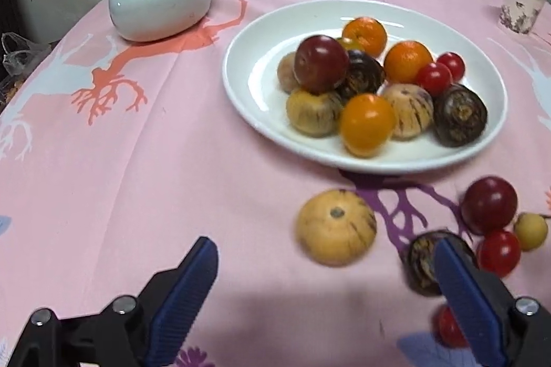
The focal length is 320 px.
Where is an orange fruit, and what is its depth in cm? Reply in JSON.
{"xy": [366, 121], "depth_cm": 20.5}
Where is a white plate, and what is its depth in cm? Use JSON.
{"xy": [250, 64], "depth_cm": 28.8}
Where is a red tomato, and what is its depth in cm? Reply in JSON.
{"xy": [498, 254], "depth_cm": 17.0}
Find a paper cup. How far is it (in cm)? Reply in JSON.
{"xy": [524, 0], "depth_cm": 35.3}
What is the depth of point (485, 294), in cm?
7.7
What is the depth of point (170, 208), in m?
0.201
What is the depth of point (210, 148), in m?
0.237
